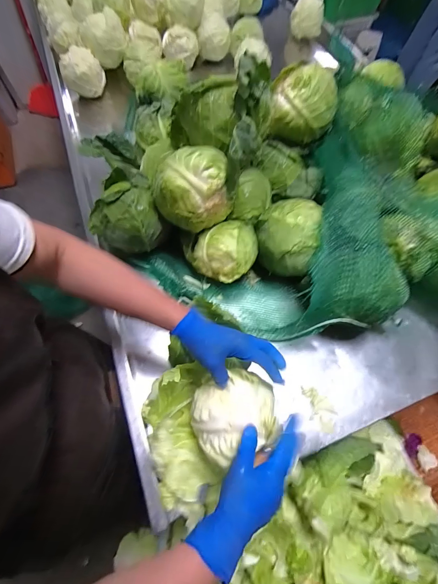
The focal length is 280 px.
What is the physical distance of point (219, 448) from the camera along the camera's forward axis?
0.398 metres

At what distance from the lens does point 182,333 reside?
39.1 cm

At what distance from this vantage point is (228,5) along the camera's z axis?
1.019m

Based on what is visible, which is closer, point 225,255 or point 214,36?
point 225,255

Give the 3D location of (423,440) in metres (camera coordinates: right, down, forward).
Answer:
(0.944, 0.684, 1.285)

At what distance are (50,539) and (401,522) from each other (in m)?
0.686

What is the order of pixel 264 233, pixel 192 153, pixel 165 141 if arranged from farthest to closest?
pixel 165 141 → pixel 264 233 → pixel 192 153

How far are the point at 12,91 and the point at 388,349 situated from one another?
8.592ft

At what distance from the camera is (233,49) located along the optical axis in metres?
0.926

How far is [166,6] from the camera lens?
84.4cm

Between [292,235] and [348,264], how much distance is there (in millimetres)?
113

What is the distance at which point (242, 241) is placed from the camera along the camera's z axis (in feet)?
1.794

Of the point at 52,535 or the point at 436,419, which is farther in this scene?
the point at 436,419

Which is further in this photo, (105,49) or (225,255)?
(105,49)

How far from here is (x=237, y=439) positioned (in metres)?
0.390

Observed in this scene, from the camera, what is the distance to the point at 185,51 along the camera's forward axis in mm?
917

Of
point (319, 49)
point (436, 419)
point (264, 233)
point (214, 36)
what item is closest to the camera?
point (264, 233)

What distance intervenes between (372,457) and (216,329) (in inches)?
19.36

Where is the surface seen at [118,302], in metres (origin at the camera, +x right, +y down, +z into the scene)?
(-0.141, 0.015, 0.389)

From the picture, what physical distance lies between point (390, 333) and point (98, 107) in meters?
1.061

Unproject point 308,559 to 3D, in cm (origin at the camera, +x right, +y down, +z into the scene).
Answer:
(17.5, 52.4, 54.6)

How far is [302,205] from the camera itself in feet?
1.813

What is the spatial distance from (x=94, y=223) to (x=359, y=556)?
895 mm
